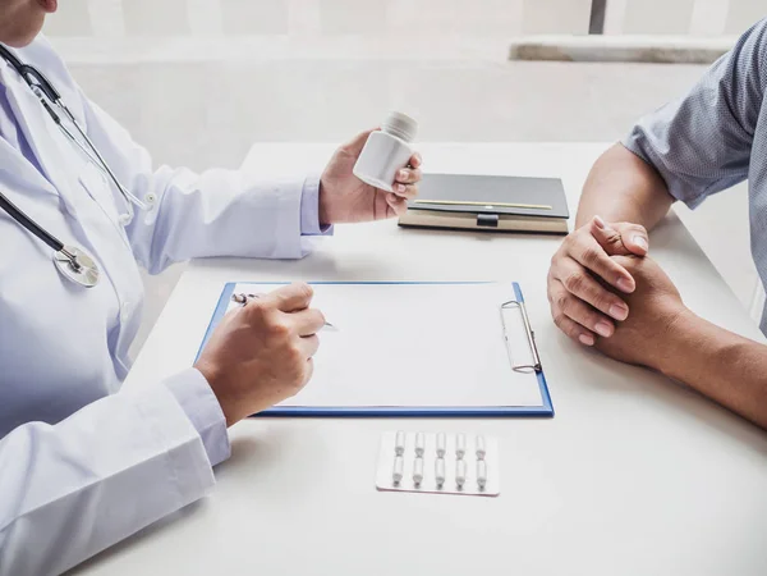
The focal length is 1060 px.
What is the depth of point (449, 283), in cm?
109.5
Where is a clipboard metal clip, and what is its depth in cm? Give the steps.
Pixel: (529, 337)
Endpoints: (510, 300), (531, 370)
Size in pixels = √((531 − 510)² + (370 − 300)²) = 73 px
Real size ≈ 6.6 cm
Depth = focal length × real size ÷ size in pixels = 1060 × 6.6 ÷ 73 = 95.8 cm
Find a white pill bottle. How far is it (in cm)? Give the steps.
Pixel: (386, 151)
Endpoints: (367, 183), (407, 115)
Size in pixels = √((407 − 367)² + (183 − 115)²) = 79 px
Real size ≈ 7.9 cm
Depth = focal length × real size ÷ size in pixels = 1060 × 7.9 ÷ 79 = 106.0 cm
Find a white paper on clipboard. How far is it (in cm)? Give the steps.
Pixel: (417, 347)
Endpoints: (230, 306), (529, 355)
Size in pixels = √((529 − 230)² + (355 − 306)²) = 303 px
Real size ≈ 28.0 cm
Depth = focal length × real size ÷ size in pixels = 1060 × 28.0 ÷ 303 = 98.0 cm
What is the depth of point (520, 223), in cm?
120.1
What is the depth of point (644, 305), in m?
0.990
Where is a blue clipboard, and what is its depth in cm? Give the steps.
Pixel: (389, 410)
Endpoints: (205, 338), (552, 412)
Size in pixels = √((552 − 205)² + (412 − 338)²) = 355 px
Real size ≈ 30.7 cm
Depth = focal length × real size ÷ size in pixels = 1060 × 30.7 ÷ 355 = 91.7 cm
